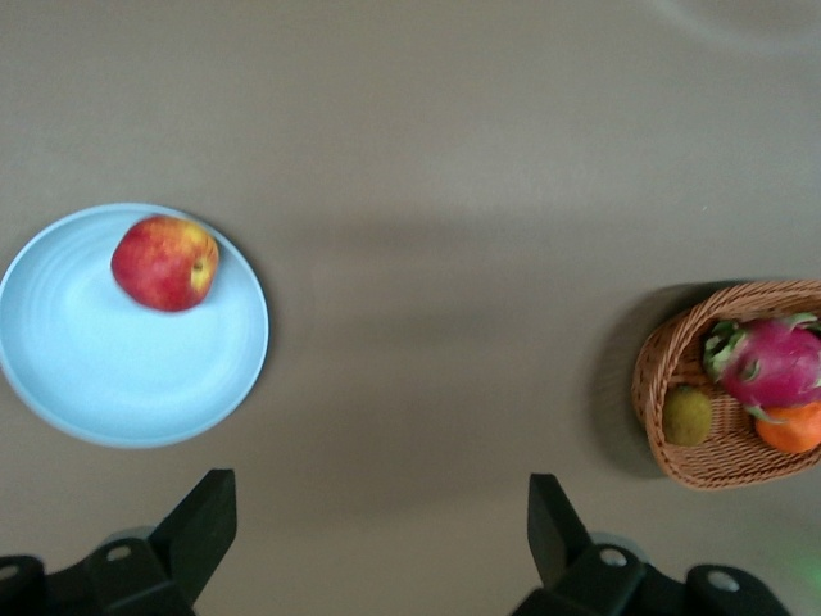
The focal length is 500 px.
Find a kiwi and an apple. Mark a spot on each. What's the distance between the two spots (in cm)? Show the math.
Kiwi: at (685, 413), depth ~ 54.1 cm
Apple: at (167, 257), depth ~ 35.6 cm
Offset across the image ~ 49.8 cm
Depth offset = 54.1 - 35.6 = 18.5 cm
Distance = sqrt(offset across the image**2 + depth offset**2) = sqrt(49.8**2 + 18.5**2) = 53.1 cm
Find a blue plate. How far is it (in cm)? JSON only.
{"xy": [121, 372], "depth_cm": 41.9}
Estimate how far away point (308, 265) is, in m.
0.45
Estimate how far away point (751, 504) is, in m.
0.70
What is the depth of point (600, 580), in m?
0.10
